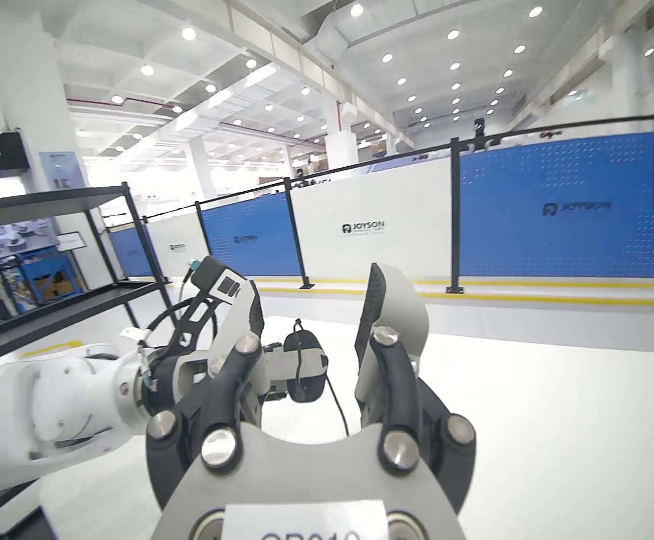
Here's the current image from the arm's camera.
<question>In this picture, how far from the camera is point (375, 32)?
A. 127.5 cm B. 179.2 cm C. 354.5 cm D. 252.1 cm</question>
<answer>C</answer>
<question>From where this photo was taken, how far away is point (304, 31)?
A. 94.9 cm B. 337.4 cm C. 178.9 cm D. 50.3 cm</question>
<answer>B</answer>
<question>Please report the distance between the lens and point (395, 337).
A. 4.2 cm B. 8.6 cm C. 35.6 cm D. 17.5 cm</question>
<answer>B</answer>
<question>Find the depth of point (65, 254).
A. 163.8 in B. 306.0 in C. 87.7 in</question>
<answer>C</answer>
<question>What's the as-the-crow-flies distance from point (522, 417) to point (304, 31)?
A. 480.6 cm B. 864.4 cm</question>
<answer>A</answer>
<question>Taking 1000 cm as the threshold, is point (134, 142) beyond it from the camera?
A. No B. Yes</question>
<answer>A</answer>
